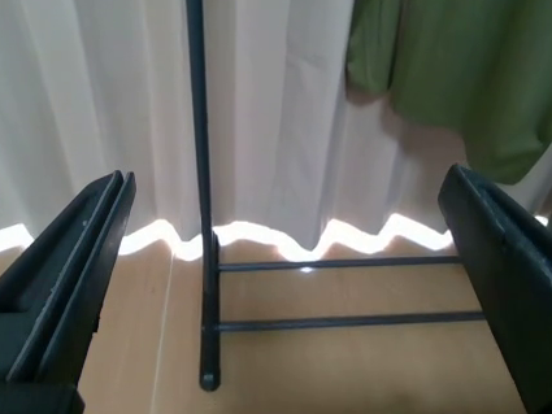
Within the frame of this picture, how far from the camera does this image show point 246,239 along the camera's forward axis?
3.652 ft

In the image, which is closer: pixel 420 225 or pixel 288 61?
pixel 288 61

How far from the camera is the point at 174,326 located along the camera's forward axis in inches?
36.01

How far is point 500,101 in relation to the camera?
644 millimetres

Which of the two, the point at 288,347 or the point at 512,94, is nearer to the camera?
the point at 512,94

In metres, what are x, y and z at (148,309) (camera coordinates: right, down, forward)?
(-0.286, 0.229, 0.944)

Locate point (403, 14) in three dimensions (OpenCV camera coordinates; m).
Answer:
(0.212, -0.322, 0.711)

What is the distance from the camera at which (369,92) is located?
818 mm

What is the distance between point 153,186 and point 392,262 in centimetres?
60.7

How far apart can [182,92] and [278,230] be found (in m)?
0.437

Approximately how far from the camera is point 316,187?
91.2 centimetres

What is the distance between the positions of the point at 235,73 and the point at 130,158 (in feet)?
0.970

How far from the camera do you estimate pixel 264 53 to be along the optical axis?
2.653ft

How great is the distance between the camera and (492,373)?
0.858 m

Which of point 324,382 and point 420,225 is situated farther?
point 420,225

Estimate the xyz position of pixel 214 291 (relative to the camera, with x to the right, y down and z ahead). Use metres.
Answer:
(-0.135, 0.185, 0.937)

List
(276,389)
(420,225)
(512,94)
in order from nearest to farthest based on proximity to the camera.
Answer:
(512,94), (276,389), (420,225)

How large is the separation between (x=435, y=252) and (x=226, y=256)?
52.4 cm

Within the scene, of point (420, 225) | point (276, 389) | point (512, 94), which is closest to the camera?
point (512, 94)

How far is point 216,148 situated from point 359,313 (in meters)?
0.483

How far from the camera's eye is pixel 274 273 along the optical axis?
1.033 metres

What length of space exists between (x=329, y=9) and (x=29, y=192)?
2.466 feet

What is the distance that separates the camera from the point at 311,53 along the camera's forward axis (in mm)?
741
